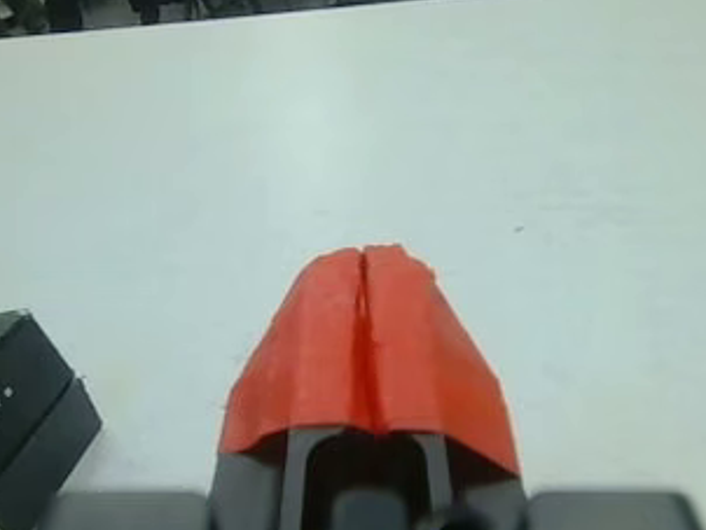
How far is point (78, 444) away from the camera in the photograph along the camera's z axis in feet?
0.649

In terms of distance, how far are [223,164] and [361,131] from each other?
0.256 ft

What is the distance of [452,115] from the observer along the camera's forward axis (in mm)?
399

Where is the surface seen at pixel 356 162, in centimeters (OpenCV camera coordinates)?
(0.2, -5.1, 35.9)

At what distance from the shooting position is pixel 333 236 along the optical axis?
294 millimetres

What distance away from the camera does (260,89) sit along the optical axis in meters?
0.491

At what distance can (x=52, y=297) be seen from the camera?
284mm

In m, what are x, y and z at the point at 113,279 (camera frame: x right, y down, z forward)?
(-0.099, 0.006, 0.289)

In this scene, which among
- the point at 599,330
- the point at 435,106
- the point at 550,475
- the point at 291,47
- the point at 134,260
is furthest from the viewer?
the point at 291,47

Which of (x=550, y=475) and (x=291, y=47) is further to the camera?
(x=291, y=47)

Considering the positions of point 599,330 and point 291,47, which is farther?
point 291,47

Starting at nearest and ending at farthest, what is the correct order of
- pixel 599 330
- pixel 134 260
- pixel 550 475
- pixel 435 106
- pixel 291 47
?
pixel 550 475, pixel 599 330, pixel 134 260, pixel 435 106, pixel 291 47

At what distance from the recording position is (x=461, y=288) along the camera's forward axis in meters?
0.249

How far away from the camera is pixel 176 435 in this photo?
0.201 metres

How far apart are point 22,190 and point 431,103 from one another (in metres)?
0.236

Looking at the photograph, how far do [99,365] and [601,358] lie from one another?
6.48 inches

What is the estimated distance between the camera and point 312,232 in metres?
0.302

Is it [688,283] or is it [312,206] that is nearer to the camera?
[688,283]

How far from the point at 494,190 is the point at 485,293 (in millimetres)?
83

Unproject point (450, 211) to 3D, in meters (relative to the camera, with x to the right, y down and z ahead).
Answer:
(0.041, -0.023, 0.300)

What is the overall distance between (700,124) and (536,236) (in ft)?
0.436

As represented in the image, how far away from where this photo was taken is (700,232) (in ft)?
0.852

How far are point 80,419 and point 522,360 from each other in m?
0.132
